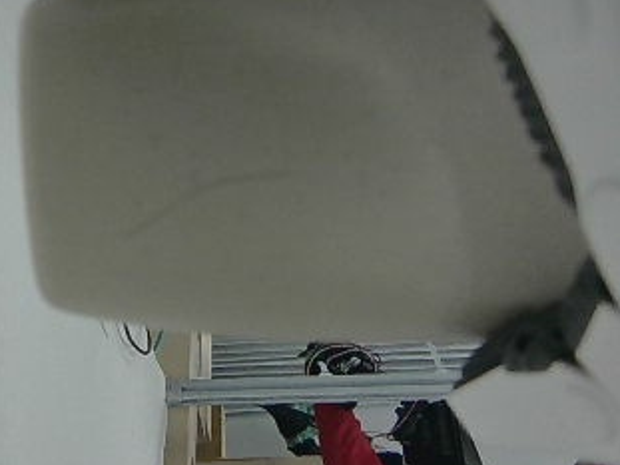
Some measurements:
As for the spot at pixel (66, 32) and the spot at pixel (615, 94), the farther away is the spot at pixel (66, 32).
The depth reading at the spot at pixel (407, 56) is 11.5 centimetres.
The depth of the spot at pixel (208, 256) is 12.5 centimetres.
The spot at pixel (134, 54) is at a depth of 12.1 centimetres.
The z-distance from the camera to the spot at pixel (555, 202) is 11.5 centimetres.
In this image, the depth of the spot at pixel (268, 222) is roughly 12.2 centimetres.
